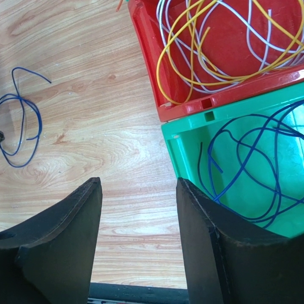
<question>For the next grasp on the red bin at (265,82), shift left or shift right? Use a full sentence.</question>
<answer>In the photo, the red bin at (265,82) is found to the right of the gripper.</answer>
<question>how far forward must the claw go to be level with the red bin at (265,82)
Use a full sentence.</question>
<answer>Counting only the direction the gripper points, the red bin at (265,82) is ahead of the jaw tips by 7.0 cm.</answer>
